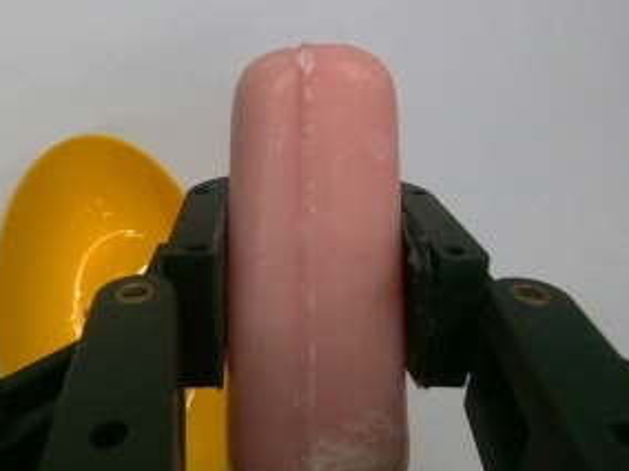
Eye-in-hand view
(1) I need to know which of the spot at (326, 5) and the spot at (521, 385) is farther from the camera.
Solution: The spot at (326, 5)
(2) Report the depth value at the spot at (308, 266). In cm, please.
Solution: About 7.2 cm
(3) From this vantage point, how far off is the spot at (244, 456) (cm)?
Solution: About 7.4 cm
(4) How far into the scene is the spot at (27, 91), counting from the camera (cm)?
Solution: About 22.2 cm
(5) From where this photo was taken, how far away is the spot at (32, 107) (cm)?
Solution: About 22.0 cm
